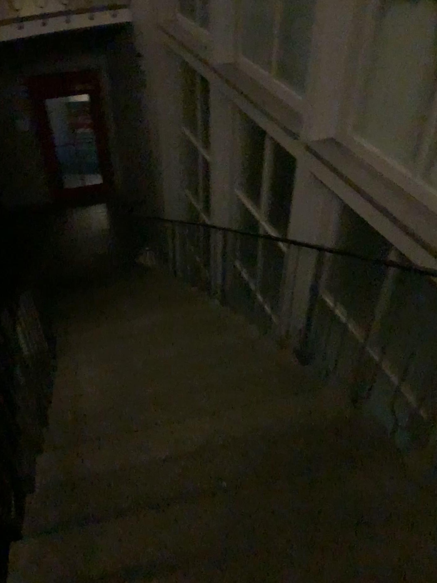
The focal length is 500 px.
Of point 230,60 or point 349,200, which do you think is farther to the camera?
point 230,60

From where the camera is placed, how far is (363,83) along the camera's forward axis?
2.75 m

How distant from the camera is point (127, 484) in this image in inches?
84.2

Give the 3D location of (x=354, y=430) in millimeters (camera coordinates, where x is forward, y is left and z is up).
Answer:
(2399, -656, -671)

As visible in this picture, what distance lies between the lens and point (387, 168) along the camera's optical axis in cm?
264

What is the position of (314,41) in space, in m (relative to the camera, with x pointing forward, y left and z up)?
(2.76, -0.54, 1.40)

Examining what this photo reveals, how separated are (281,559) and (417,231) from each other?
1565 mm

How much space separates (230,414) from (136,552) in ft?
3.33

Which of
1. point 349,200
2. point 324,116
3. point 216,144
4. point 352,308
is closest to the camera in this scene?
point 349,200

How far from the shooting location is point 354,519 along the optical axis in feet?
5.80

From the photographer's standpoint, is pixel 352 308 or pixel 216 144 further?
pixel 216 144

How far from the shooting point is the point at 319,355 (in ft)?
10.1

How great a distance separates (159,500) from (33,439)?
850mm

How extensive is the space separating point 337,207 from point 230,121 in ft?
5.55

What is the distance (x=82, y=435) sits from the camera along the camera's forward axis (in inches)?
100

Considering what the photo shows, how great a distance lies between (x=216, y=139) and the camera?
15.8 feet

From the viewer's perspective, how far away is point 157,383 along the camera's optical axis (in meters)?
3.17

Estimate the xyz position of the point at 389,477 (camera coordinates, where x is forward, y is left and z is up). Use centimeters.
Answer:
(194, -67, -73)

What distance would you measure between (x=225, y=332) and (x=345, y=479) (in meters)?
2.26

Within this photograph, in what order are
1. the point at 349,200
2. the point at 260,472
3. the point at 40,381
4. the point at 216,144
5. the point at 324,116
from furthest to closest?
the point at 216,144, the point at 324,116, the point at 349,200, the point at 40,381, the point at 260,472

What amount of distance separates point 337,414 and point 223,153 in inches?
119

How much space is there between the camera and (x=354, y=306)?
11.8ft
